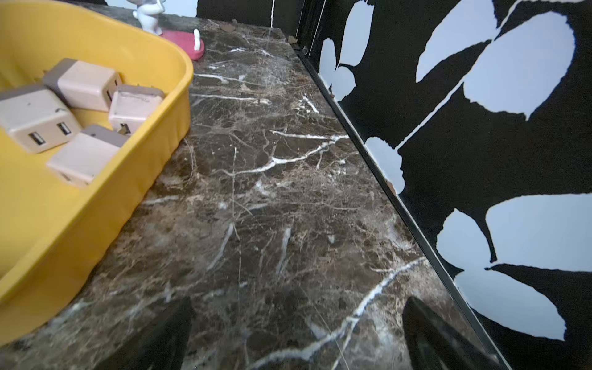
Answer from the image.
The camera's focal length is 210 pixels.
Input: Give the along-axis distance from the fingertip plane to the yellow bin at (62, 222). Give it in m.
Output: 0.020 m
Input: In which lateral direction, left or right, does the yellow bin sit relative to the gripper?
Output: left
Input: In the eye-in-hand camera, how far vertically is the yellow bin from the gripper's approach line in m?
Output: up: 0.028 m
